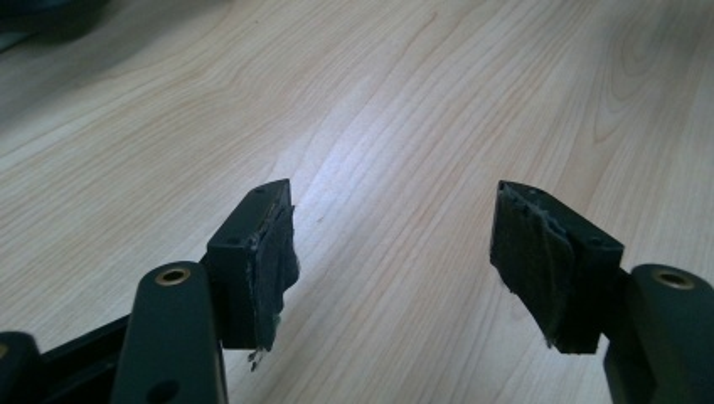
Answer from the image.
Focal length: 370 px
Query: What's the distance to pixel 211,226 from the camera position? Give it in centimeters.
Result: ~15.5 centimeters.
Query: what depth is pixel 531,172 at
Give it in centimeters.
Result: ~19.8 centimeters.
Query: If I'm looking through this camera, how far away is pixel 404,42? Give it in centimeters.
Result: ~22.4 centimeters.
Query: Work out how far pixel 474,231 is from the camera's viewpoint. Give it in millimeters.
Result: ~176 millimeters.
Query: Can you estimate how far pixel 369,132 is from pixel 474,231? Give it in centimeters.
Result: ~7.2 centimeters.
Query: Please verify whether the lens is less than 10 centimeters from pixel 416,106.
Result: Nope.
